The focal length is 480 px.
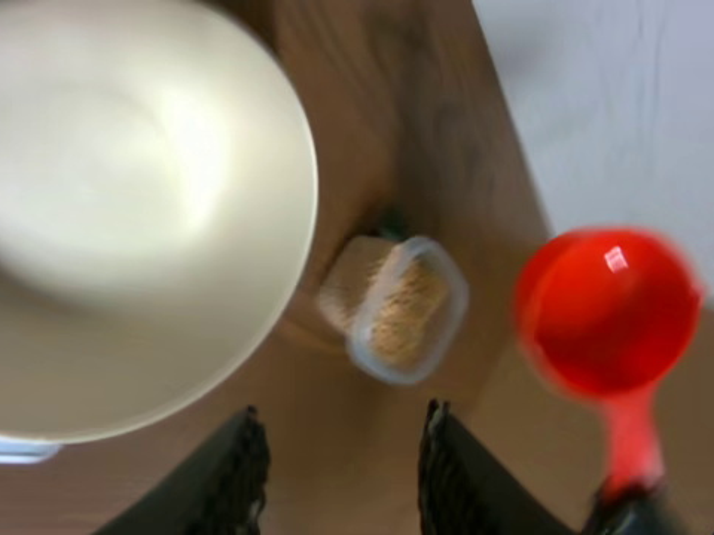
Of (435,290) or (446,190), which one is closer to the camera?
(435,290)

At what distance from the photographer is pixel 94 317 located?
22.8cm

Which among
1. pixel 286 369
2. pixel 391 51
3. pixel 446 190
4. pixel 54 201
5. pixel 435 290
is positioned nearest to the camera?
pixel 54 201

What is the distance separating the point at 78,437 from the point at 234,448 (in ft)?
0.47

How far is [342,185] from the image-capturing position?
1.308 ft

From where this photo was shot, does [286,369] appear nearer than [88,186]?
No

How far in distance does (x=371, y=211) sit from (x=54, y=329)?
28.4cm

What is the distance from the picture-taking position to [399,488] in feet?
2.45

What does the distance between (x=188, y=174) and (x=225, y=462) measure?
0.20 metres

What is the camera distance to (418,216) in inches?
19.96

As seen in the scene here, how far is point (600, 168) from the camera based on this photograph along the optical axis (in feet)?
1.96

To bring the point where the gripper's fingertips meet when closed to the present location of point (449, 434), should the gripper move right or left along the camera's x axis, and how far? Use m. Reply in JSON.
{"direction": "right", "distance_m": 0.018}

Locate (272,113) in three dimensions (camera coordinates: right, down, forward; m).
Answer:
(-0.036, -0.066, 0.208)

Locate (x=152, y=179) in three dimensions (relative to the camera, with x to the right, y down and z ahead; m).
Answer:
(-0.100, -0.043, 0.234)

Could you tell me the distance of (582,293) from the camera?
0.20 m

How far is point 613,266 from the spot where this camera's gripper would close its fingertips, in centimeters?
15.3

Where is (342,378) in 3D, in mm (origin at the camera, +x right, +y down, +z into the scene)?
(-15, 119, 518)

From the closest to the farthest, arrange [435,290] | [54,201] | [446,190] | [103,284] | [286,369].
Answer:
[54,201] → [103,284] → [286,369] → [435,290] → [446,190]

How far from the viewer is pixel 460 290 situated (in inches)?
18.86

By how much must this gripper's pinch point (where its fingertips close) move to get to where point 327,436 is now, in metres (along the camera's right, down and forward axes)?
(-0.030, 0.156, 0.446)

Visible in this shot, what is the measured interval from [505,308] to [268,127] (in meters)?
0.68

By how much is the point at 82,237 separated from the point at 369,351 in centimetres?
23.4

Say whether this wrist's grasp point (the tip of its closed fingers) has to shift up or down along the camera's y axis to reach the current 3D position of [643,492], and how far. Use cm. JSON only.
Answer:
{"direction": "down", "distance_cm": 5.7}

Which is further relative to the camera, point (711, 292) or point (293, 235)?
point (711, 292)

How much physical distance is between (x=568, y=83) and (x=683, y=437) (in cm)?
52.3

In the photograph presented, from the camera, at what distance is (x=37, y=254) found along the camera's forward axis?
0.21 m

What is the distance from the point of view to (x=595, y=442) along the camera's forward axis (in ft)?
2.37
